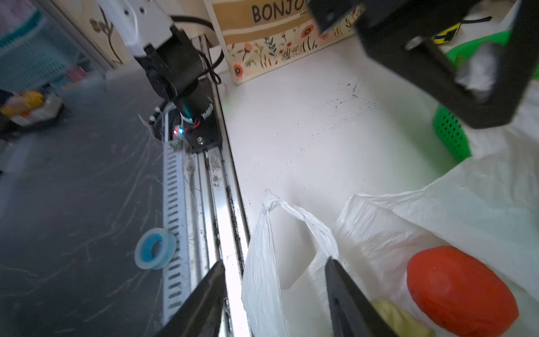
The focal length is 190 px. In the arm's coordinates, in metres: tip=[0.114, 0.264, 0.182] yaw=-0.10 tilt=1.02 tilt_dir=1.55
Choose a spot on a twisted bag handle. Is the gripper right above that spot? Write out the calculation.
Twisted bag handle: pixel (262, 263)
Where the gripper would land: (292, 279)
Error right in the image ≈ -0.023 m
Error up in the image ≈ 0.011 m
Image right, in the arm's axes = (cos(yaw), sin(yaw)) = (cos(-0.10), sin(-0.10)) = (0.995, -0.100)
Image up, in the arm's axes = (-sin(yaw), cos(yaw)) = (0.100, 0.995)
Move = error right × image right + error up × image up = -0.023 × (0.995, -0.100) + 0.011 × (0.100, 0.995) = (-0.022, 0.013) m
New position = tip + move = (0.114, 0.264) + (-0.022, 0.013) = (0.092, 0.277) m
Length of the move = √((-0.022)² + 0.013²) = 0.026 m
Lined up (within 0.02 m)? 0.026 ≥ 0.02, so no
